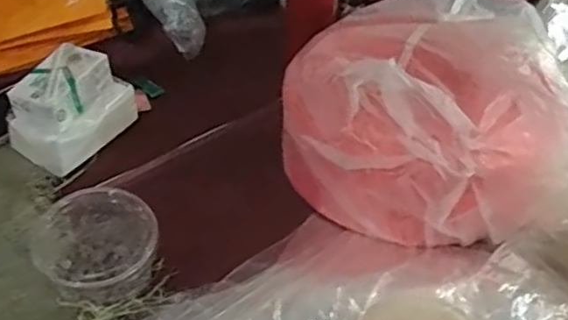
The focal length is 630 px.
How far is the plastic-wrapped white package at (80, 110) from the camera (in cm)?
76.9
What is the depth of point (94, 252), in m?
0.585
